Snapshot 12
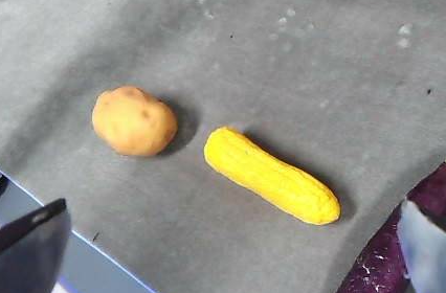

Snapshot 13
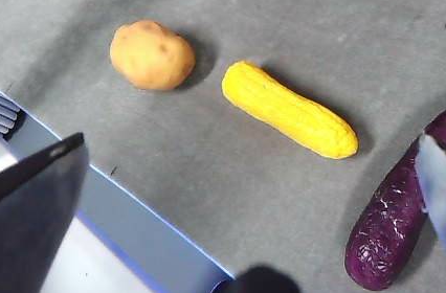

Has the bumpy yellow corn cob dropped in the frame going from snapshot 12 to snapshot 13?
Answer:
No.
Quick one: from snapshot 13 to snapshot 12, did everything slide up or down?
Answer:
Down.
